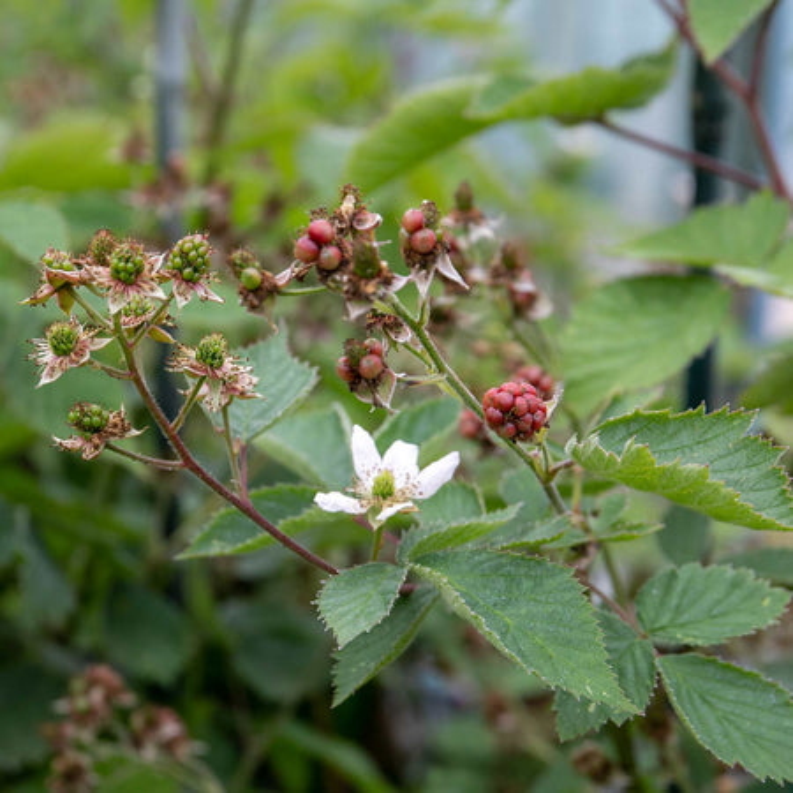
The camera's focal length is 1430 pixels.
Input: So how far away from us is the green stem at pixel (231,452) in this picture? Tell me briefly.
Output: 310 mm, roughly.
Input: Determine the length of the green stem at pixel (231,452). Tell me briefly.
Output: I'd guess 19 mm.
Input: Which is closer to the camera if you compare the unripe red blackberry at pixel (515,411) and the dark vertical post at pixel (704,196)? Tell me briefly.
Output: Going with the unripe red blackberry.
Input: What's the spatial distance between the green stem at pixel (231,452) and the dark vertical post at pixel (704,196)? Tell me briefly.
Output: Around 256 mm.
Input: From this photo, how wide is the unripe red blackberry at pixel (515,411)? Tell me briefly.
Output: The unripe red blackberry at pixel (515,411): about 13 mm.
